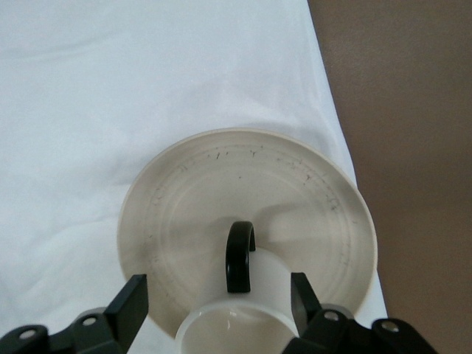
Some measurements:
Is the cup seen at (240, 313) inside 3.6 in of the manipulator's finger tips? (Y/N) N
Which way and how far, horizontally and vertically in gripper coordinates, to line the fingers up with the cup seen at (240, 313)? right: 0.5 in, then down: 2.9 in
